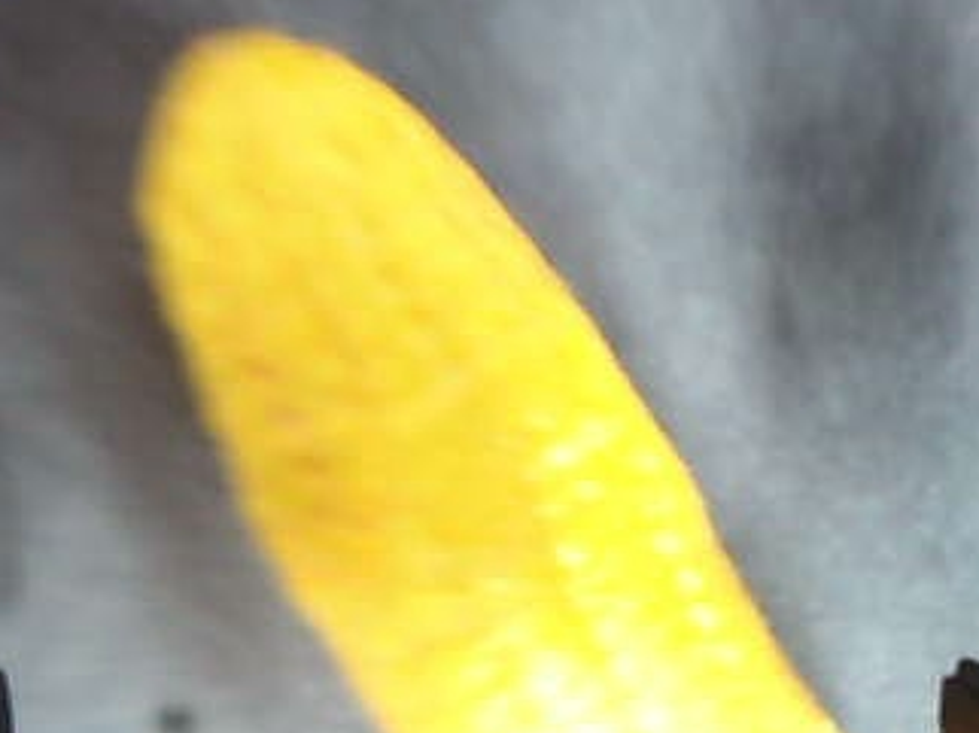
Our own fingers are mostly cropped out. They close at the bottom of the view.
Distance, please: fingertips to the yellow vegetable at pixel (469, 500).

1.0 inches

